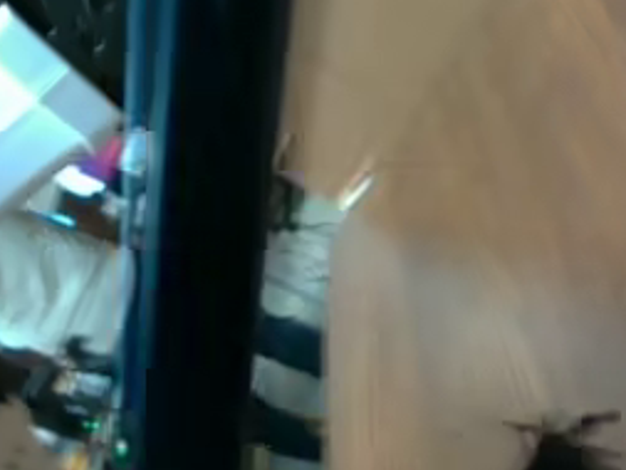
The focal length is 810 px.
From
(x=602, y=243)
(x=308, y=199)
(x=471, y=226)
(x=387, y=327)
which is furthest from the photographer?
(x=308, y=199)

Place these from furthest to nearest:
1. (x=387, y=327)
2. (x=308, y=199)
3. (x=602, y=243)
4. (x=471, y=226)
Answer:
(x=308, y=199), (x=387, y=327), (x=471, y=226), (x=602, y=243)

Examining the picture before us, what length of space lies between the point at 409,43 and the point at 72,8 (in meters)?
0.658

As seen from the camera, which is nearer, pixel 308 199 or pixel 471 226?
pixel 471 226

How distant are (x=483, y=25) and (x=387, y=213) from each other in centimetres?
20.9

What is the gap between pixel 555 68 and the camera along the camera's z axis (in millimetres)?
652

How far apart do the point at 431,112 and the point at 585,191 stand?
30.1 cm

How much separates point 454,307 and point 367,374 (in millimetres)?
122

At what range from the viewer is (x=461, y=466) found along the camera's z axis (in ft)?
1.796

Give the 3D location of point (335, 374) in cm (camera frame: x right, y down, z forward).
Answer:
(1.8, 13.0, 77.5)

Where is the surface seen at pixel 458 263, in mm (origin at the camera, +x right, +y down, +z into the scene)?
(113, 21, 657)

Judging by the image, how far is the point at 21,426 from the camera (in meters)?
0.391

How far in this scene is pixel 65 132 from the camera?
0.232 meters

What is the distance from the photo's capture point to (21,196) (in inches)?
9.81

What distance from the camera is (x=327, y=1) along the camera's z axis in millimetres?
801

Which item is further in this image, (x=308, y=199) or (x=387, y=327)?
(x=308, y=199)

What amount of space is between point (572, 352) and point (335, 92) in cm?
44.4

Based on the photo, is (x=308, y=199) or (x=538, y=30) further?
(x=308, y=199)

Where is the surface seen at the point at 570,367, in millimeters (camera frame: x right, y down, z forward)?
(147, 76, 494)

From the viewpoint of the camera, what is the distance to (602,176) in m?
0.542

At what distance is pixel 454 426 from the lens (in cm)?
57.1

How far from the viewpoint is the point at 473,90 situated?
30.02 inches
